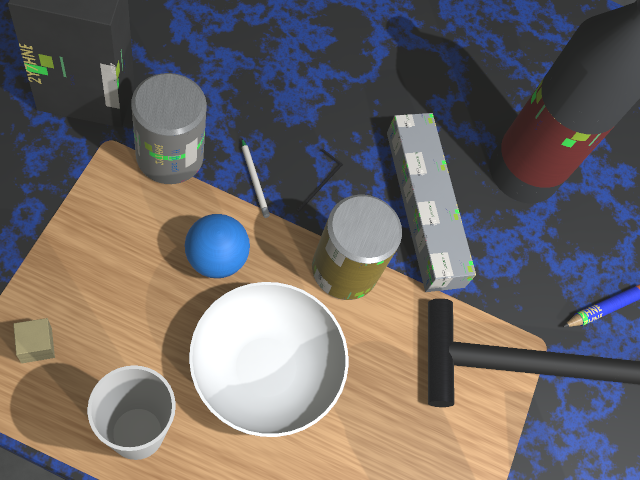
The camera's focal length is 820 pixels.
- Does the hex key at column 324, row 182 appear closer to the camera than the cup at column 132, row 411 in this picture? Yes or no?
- No.
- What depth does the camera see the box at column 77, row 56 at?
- 81.3 cm from the camera.
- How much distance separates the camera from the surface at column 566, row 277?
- It's about 93.4 cm away.
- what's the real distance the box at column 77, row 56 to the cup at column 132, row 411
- It's about 35.3 cm.
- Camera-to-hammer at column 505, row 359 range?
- Its depth is about 85.3 cm.
